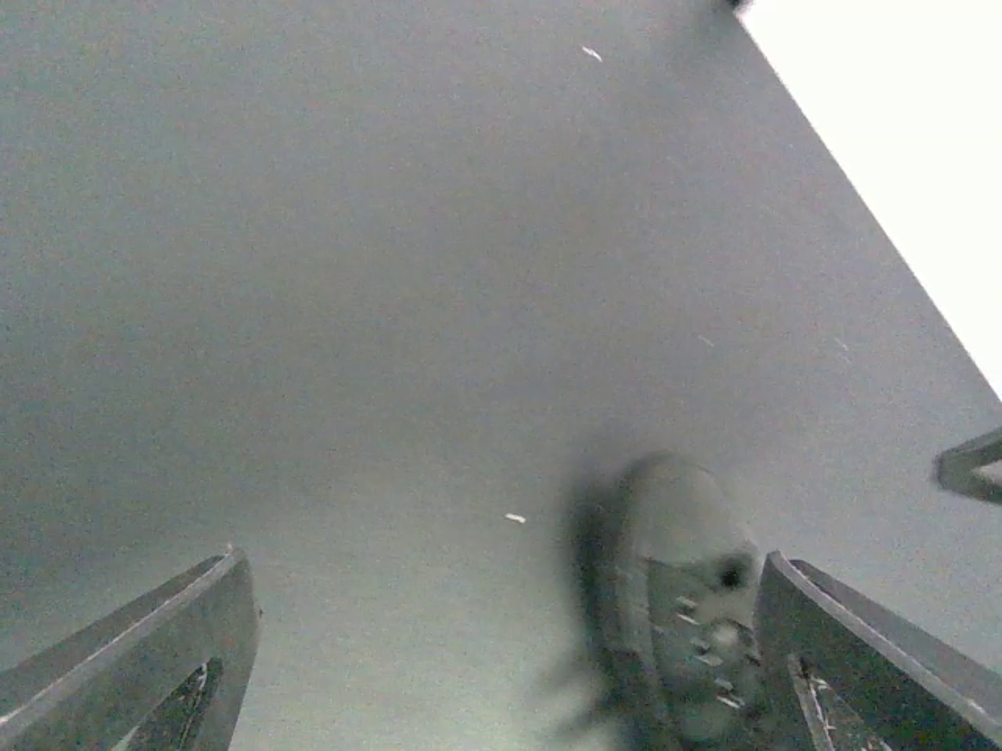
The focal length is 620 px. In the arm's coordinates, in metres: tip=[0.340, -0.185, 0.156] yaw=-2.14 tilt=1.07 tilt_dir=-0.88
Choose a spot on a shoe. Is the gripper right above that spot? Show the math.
Shoe: pixel (683, 571)
Spot straight below the gripper: (295, 672)
Offset right in the image ≈ 0.139 m
Offset up in the image ≈ 0.043 m
Image right, in the arm's axes = (cos(yaw), sin(yaw)) = (cos(-2.14), sin(-2.14)) = (-0.539, -0.842)
Image up, in the arm's axes = (-sin(yaw), cos(yaw)) = (0.842, -0.539)
Move = offset right × image right + offset up × image up = 0.139 × (-0.539, -0.842) + 0.043 × (0.842, -0.539) = (-0.039, -0.140) m
Target = tip + move = (0.340, -0.185) + (-0.039, -0.140) = (0.301, -0.325) m
Length of the move = √((-0.039)² + (-0.140)²) = 0.145 m
Lined up (within 0.02 m)? 0.145 ≥ 0.02, so no
